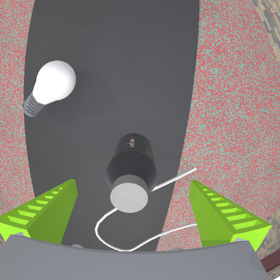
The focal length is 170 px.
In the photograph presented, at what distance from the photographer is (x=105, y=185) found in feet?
0.815

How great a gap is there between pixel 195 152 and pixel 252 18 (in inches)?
8.99

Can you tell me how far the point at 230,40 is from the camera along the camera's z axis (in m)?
0.187

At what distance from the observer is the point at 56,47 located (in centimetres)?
18.9

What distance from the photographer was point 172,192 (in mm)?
251

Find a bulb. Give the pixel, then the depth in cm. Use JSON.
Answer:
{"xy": [50, 86], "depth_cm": 16.0}

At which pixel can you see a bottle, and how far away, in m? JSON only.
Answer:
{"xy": [131, 173], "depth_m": 0.140}

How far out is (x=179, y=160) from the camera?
23.6 centimetres

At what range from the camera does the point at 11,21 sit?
17.1cm

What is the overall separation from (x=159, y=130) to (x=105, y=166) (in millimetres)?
91

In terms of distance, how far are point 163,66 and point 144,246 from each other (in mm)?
311

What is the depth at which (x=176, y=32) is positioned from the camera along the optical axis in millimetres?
185

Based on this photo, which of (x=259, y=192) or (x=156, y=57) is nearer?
(x=156, y=57)

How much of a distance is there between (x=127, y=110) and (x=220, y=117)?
127mm

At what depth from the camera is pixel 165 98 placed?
0.692 feet

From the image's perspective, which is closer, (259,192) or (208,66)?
(208,66)

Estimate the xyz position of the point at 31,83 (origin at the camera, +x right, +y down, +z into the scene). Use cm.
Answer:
(-15.2, -8.2, 20.2)

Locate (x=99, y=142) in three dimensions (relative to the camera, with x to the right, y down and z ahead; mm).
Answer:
(-55, 4, 228)
